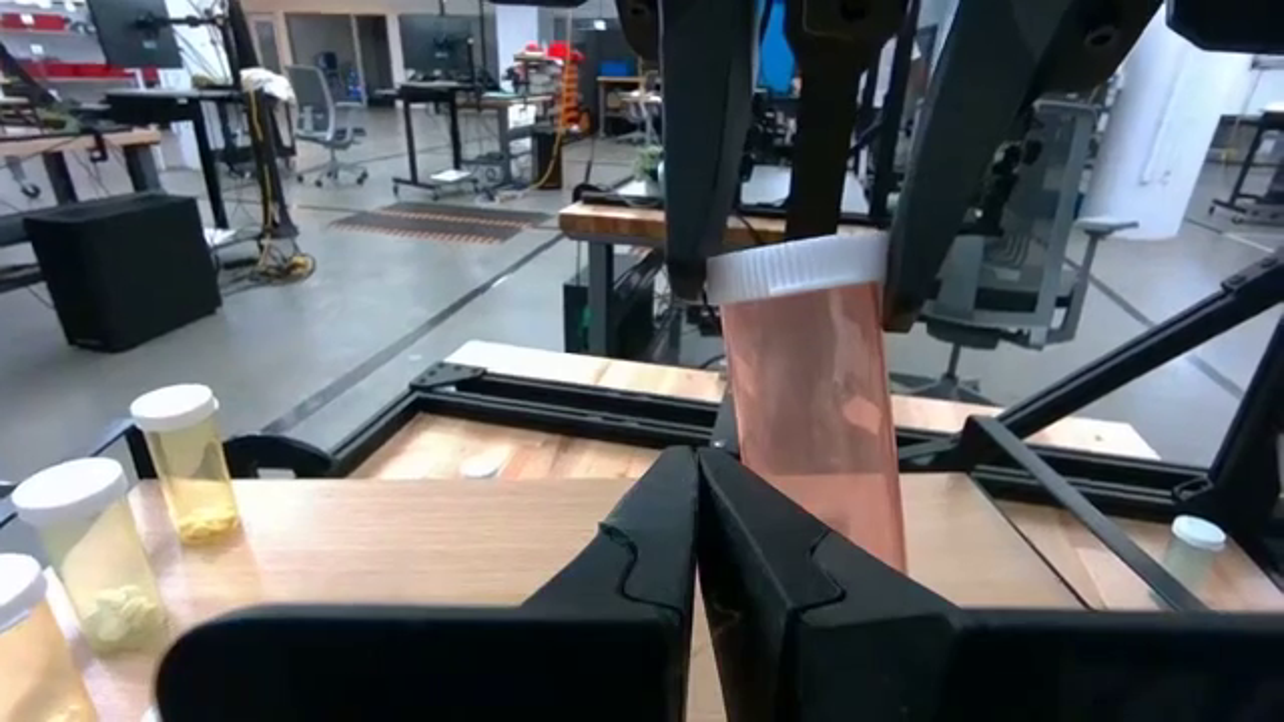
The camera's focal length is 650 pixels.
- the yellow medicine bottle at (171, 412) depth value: 0.245 m
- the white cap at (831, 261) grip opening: 0.010 m
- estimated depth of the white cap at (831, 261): 0.131 m
